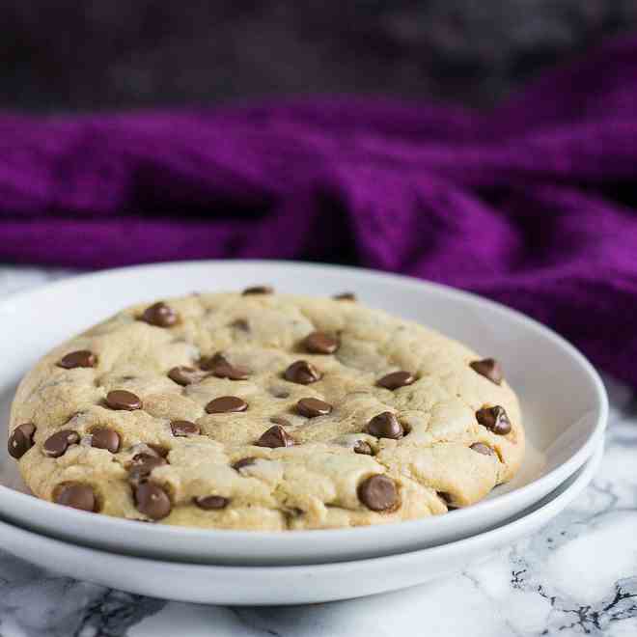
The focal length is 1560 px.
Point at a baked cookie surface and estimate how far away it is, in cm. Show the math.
Pixel: (263, 415)
Endpoints: (13, 411), (518, 419)
Size in the image = sqrt((518 - 13)^2 + (419 - 411)^2) = 505 px
Real size: about 13.3 cm
Distance from the camera = focal length * real size / size in the image = 1560 * 13.3 / 505 = 41.1 cm
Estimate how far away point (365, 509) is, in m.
0.37
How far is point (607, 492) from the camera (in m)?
0.45
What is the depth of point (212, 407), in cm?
40.9
